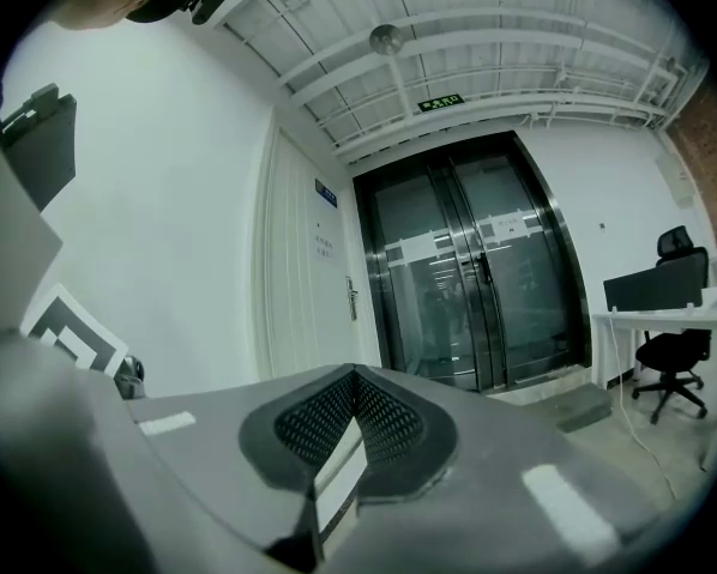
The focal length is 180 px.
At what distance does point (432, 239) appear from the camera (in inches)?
63.23

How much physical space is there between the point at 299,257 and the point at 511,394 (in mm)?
1922

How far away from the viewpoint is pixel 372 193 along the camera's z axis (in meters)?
1.91

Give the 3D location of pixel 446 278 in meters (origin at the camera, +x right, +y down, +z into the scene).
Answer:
(0.795, -0.071, 1.531)

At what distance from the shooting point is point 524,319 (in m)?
1.22

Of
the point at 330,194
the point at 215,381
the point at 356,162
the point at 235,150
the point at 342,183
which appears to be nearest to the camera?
the point at 215,381

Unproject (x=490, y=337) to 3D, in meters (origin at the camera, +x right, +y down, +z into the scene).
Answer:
(1.135, 0.447, 1.328)

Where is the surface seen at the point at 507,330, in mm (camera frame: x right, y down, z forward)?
(1273, 386, 1271)

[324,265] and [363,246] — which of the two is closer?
[324,265]

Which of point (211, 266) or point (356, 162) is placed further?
point (356, 162)

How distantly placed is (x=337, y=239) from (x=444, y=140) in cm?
161.4

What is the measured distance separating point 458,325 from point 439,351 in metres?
0.29

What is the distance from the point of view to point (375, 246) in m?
1.83

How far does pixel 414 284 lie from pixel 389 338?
572 mm

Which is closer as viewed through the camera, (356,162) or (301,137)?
(301,137)

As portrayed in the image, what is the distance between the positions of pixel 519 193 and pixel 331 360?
2.18 metres

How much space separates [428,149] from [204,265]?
85.38 inches

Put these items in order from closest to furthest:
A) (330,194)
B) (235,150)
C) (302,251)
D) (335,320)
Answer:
(235,150) < (302,251) < (335,320) < (330,194)

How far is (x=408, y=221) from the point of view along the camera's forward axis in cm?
172.0

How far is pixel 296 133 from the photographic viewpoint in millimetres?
1010

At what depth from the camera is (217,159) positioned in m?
0.50

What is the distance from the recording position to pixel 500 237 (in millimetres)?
1345

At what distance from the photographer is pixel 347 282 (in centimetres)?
138.1
